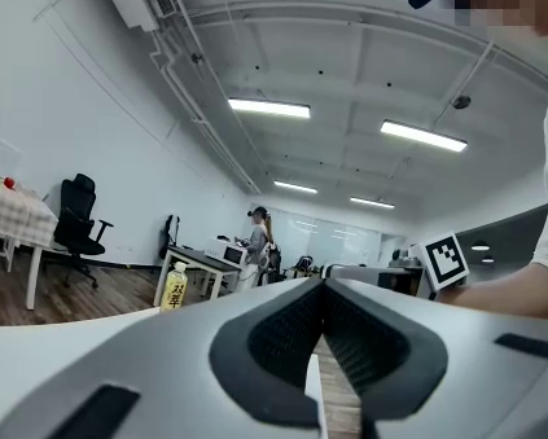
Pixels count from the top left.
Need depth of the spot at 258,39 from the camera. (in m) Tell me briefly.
That's 2.01m.

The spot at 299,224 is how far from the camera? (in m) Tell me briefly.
Roughly 5.40m.

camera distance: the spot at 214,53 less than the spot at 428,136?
Nope

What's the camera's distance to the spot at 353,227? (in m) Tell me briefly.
Looks like 5.03m.

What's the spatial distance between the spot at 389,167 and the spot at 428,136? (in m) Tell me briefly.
About 2.41m, straight-line.

